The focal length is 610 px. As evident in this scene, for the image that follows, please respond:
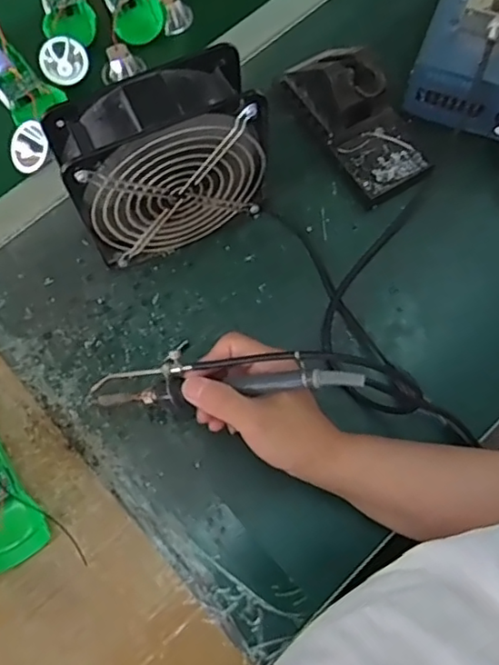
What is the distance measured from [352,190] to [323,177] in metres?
0.028

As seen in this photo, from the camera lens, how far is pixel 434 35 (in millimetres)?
490

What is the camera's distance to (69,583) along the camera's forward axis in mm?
420

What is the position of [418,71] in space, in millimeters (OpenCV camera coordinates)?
(138, -214, 504)

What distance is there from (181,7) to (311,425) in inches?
16.88

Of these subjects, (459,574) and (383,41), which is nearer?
(459,574)

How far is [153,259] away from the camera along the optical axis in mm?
521

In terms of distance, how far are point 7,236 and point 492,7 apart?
1.405ft

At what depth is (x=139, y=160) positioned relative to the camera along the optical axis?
412mm

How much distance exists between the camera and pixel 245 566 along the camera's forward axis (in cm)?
42.8

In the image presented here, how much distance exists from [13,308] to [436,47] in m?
0.403

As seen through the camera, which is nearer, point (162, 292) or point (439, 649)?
point (439, 649)

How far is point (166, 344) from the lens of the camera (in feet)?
1.621

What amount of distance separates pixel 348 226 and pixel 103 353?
231mm

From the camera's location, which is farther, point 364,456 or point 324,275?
point 324,275

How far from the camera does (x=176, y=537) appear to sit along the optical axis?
438mm

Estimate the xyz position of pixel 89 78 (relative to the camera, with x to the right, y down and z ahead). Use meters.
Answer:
(-0.152, -0.241, 0.578)

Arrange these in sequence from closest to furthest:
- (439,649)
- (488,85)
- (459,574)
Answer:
1. (439,649)
2. (459,574)
3. (488,85)

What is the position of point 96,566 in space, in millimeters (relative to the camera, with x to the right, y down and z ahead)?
(-106, 163, 424)

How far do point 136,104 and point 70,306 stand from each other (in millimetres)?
187

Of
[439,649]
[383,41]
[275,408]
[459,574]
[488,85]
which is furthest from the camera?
[383,41]

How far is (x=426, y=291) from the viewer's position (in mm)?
496

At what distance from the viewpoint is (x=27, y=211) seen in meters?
0.531
